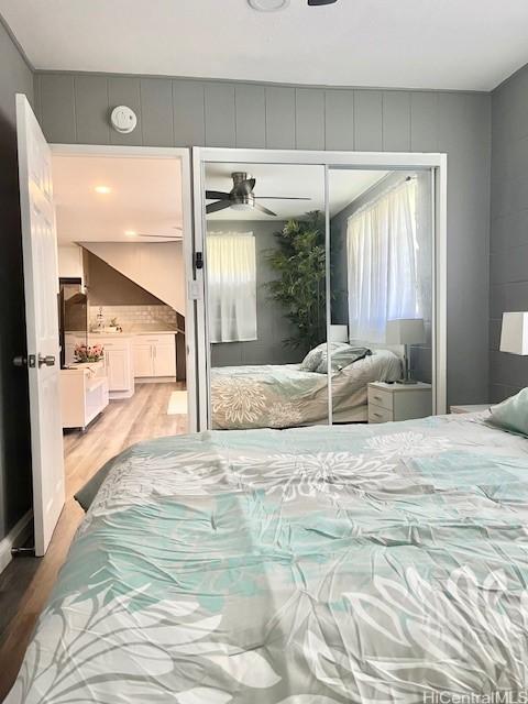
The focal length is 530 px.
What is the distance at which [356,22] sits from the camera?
8.75 feet

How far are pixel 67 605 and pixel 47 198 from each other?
105 inches

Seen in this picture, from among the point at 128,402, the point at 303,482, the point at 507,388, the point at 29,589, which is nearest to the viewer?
the point at 303,482

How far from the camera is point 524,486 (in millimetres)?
1417

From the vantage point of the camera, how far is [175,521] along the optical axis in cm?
120

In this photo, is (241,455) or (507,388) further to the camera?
(507,388)

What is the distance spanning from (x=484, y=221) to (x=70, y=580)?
3.46 metres

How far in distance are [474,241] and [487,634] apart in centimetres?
321

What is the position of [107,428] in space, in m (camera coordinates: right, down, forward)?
(-1.74, 0.85, 5.89)

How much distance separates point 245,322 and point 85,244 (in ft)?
20.6

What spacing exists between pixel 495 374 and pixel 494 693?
10.1 ft

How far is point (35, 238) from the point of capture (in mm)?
2584

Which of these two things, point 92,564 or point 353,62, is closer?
point 92,564

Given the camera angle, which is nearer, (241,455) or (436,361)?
(241,455)

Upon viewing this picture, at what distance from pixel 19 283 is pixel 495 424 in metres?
2.53

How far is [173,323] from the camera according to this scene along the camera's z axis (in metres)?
9.62

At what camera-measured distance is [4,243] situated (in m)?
2.69

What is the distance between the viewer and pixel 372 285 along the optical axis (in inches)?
148

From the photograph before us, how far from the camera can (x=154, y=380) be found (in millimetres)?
9242

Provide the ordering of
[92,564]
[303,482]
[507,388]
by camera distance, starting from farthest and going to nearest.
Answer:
1. [507,388]
2. [303,482]
3. [92,564]

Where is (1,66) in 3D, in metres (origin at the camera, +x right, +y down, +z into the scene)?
(-1.28, -1.40, 2.60)

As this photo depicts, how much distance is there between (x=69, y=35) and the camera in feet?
9.01

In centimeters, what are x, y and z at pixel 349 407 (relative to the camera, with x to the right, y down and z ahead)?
(60, 39, 371)
